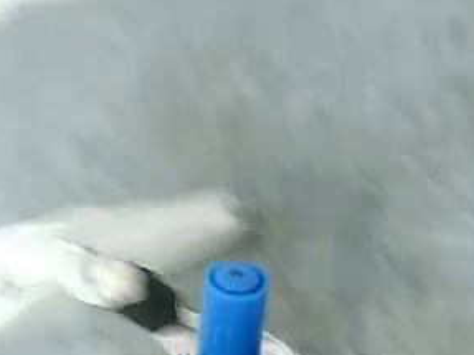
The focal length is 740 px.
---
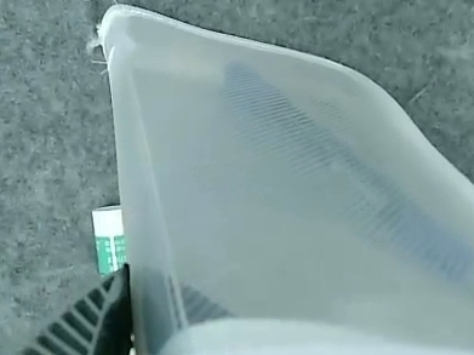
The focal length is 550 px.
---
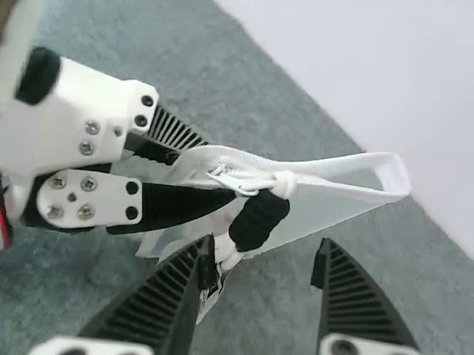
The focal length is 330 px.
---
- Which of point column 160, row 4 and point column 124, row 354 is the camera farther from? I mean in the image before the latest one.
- point column 160, row 4
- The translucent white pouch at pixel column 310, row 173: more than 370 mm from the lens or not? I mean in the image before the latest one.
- no
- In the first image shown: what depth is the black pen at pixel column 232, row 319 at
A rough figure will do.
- about 116 mm
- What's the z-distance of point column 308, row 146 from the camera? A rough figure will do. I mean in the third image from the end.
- about 404 mm
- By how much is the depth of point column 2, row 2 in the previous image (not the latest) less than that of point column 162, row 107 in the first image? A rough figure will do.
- 232 mm
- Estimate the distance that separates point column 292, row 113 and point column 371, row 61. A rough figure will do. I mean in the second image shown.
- about 45 mm
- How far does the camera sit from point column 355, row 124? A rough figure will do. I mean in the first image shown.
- about 395 mm
